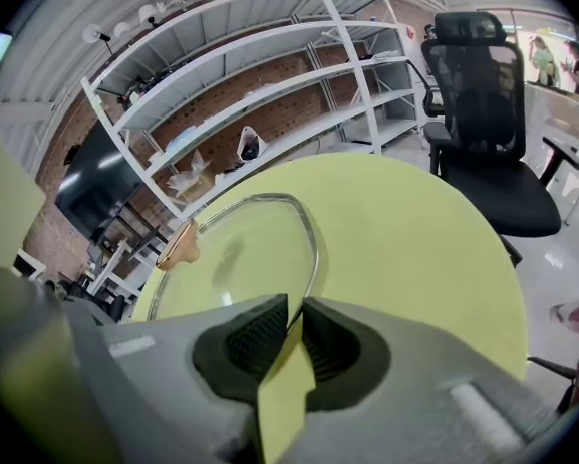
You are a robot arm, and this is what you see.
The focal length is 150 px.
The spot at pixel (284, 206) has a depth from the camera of 0.2 m.
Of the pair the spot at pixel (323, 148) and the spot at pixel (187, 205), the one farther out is the spot at pixel (323, 148).
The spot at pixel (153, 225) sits 1.6 m from the camera.
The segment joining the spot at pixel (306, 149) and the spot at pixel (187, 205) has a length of 1.5 m.
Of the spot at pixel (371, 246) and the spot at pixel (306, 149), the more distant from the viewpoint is the spot at pixel (306, 149).
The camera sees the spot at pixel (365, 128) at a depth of 1.8 m.
